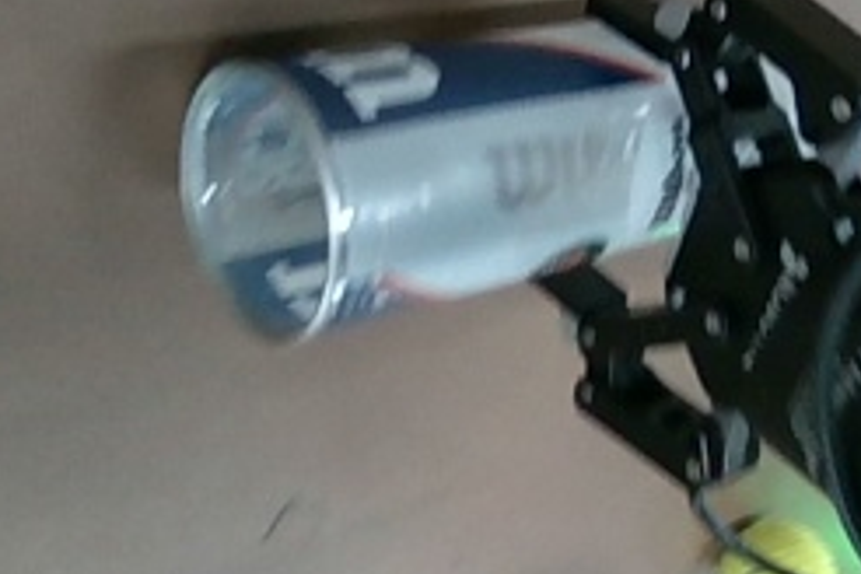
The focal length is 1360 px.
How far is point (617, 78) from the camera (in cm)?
40.4
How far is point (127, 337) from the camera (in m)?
0.402
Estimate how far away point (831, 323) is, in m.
0.363
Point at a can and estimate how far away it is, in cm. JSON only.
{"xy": [428, 180], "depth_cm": 35.2}
